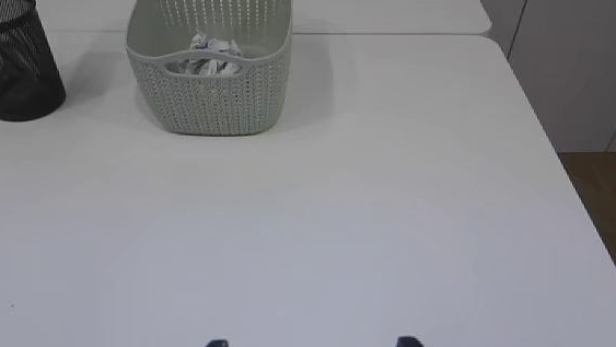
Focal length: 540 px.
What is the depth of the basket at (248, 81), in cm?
49.2
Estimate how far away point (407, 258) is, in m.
0.44
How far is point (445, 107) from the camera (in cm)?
59.1
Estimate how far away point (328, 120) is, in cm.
57.1
